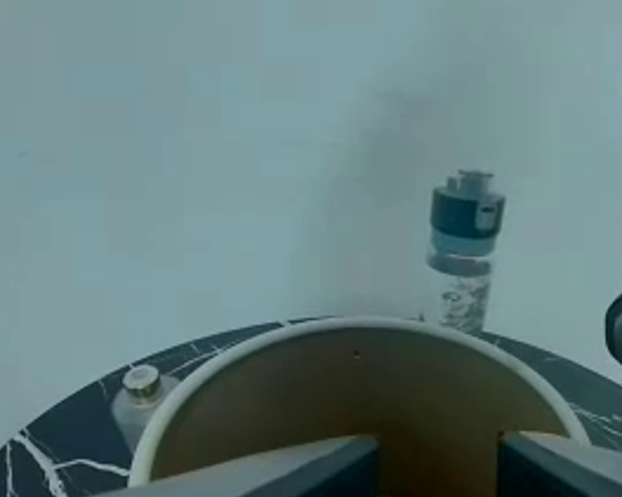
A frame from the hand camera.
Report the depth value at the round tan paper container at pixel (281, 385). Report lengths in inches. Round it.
8in.
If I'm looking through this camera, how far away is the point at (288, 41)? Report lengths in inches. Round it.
Approximately 22in.
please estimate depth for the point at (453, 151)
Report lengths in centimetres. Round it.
Close to 54cm.
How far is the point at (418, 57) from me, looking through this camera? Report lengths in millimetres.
Somewhere near 508mm.
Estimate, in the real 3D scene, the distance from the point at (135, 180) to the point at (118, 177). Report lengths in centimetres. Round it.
It's about 4cm.
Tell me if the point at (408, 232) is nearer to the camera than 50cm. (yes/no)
no
